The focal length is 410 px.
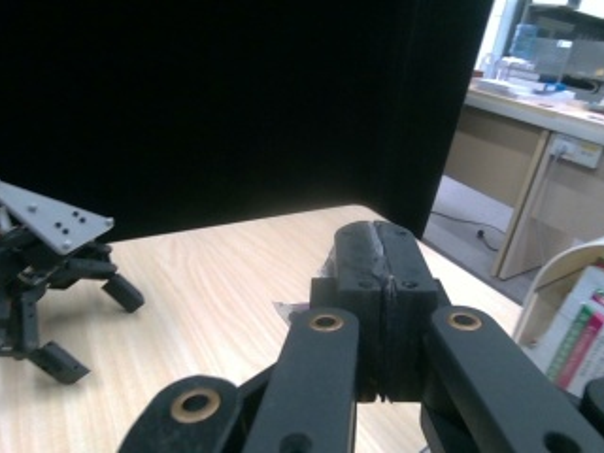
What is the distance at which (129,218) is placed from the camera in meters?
0.90

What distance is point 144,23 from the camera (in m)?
0.78

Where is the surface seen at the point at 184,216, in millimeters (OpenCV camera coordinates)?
(-268, -24, 962)

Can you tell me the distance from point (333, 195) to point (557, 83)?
1383 mm

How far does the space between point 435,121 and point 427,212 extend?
0.31 meters

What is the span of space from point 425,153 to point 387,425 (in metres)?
1.09

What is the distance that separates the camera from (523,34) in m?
3.70

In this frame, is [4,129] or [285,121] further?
[285,121]

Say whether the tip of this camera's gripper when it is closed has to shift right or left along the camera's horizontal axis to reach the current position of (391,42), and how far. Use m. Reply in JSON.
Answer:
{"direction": "right", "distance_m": 0.223}

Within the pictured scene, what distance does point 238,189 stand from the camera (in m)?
1.01

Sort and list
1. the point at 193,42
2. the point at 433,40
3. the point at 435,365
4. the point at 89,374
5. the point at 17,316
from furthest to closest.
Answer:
1. the point at 433,40
2. the point at 193,42
3. the point at 89,374
4. the point at 17,316
5. the point at 435,365

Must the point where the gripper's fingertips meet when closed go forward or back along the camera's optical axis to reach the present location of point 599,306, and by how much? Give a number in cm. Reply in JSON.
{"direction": "forward", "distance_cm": 9.9}

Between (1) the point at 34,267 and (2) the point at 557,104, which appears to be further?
(2) the point at 557,104

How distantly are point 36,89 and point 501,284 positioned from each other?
163.4cm

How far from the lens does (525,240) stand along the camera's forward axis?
5.283 feet

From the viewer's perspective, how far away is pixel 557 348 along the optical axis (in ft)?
0.71

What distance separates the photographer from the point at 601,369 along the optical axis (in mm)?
197

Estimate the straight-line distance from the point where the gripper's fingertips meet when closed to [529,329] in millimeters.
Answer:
187

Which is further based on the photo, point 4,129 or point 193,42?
point 193,42

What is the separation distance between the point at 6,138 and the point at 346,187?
781 millimetres

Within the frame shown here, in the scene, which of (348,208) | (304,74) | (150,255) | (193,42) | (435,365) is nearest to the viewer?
(435,365)

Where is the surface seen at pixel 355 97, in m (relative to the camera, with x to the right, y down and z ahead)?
(0.145, -0.345, 1.088)

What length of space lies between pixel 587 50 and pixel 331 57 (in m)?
3.81

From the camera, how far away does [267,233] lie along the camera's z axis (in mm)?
591

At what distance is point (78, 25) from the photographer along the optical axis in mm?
732

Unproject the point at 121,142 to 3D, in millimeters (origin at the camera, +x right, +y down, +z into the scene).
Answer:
(-355, -167, 838)

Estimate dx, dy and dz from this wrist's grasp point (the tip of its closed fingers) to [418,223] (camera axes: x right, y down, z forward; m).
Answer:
(0.388, -0.016, 1.290)
